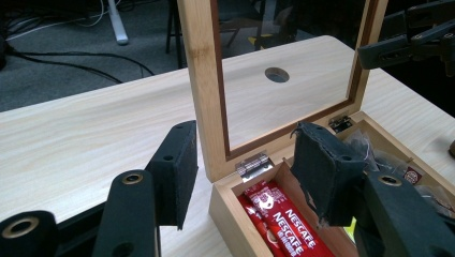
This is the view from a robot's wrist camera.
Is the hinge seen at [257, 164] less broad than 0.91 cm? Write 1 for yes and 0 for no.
0
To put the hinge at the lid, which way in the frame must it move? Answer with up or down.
up
